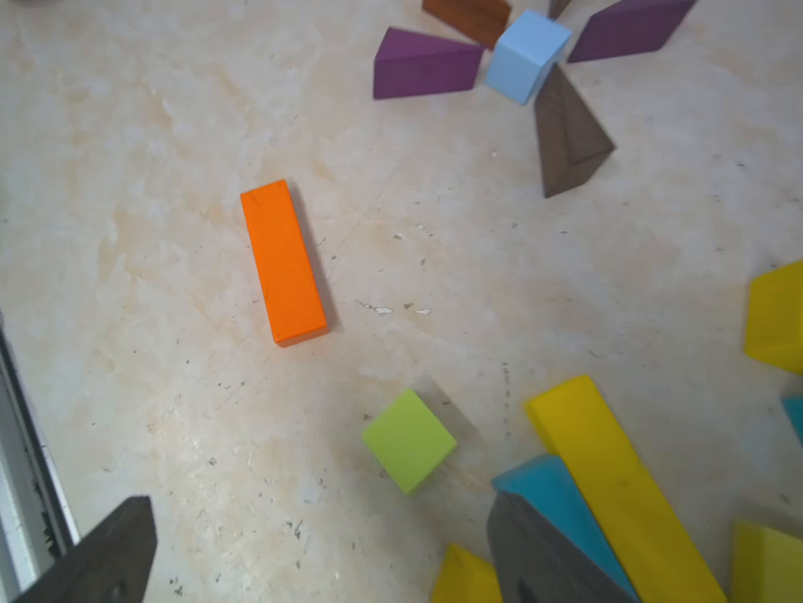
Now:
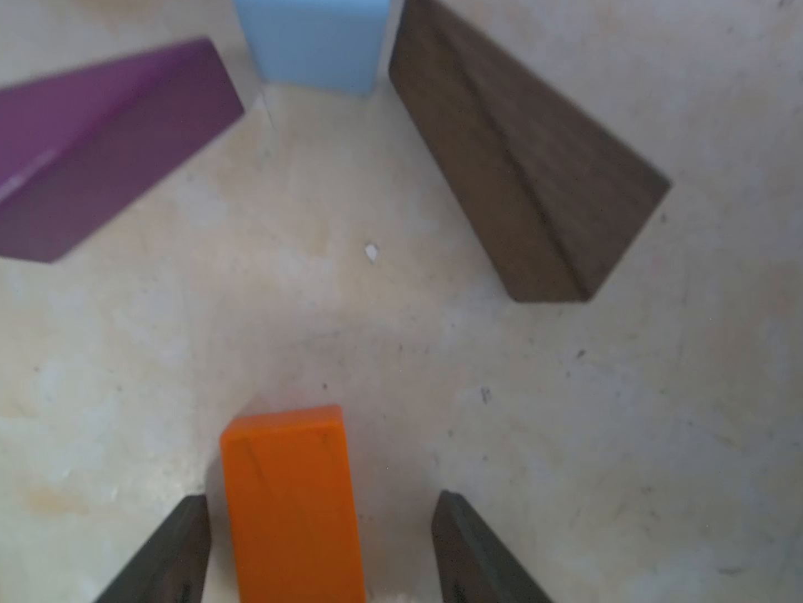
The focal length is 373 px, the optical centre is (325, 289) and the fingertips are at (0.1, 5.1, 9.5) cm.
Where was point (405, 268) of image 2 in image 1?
[505, 166]
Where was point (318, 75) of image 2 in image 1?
[507, 86]
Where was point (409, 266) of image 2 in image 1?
[507, 166]
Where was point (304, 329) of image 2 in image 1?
[452, 166]
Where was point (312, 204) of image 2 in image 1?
[480, 129]
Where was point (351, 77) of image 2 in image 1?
[519, 95]
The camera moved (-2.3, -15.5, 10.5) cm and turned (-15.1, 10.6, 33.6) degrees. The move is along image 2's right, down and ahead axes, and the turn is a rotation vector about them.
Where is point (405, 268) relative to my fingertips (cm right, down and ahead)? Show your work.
Same point in image 1: (505, 166)
Lens distortion: small
With the camera's turn undone = (505, 166) rotated by (15.1, -10.6, -33.6) degrees = (316, -14)
Shift in y = -14 - 268 = -282 px
Pixels from centre = -14 - 289 = -303 px
Depth = (focal length * move down - pixels from centre * move ahead) / shift = (373 * (-15.5) - (-303) * 10.5) / (-282) = (-5781.5 - (-3181.5)) / (-282) = -2600 / (-282) = 9.2 cm
Right of the camera = (x - centre x) * depth / focal length = (405 - 325) * 9.2 / 373 = 2.0 cm
Down from the camera = (y - centre y) * depth / focal length = (268 - 289) * 9.2 / 373 = -0.5 cm
From the fingertips = (right, down, depth) - fingertips = (2.0, -0.5, 9.2) - (0.1, 5.1, 9.5) = (1.9, -5.6, -0.3) cm
Between the fingers? no
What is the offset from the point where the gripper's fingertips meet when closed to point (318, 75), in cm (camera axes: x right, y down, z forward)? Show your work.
Same point in image 1: (507, 86)
Lens distortion: small, but non-square pixels can throw off triangulation
Depth ≈ 9.1 cm
Right of the camera ≈ -0.2 cm
Down from the camera ≈ -4.9 cm
From the fingertips = (right, down, depth) - fingertips = (-0.2, -4.9, 9.1) - (0.1, 5.1, 9.5) = (-0.3, -10.0, -0.4) cm
Between the fingers? no
